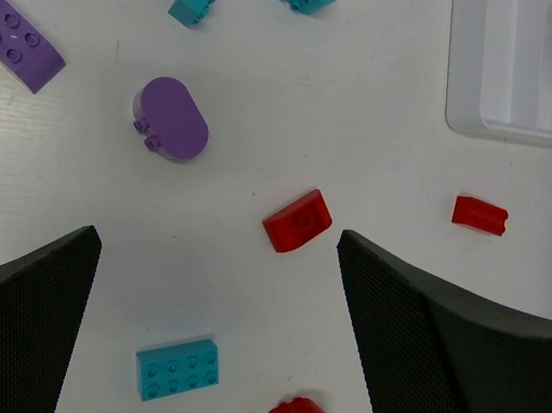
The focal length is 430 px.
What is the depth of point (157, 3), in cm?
32.8
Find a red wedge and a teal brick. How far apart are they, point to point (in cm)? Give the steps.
Red wedge: at (298, 221), depth: about 36.5 cm
Teal brick: at (178, 369), depth: about 32.6 cm
Offset across the image: about 14.9 cm
Depth offset = 36.5 - 32.6 = 3.9 cm
Distance = sqrt(offset across the image^2 + depth offset^2) = sqrt(14.9^2 + 3.9^2) = 15.4 cm
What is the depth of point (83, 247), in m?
0.137
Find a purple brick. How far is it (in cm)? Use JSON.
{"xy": [11, 41], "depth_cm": 27.2}
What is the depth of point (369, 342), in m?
0.117
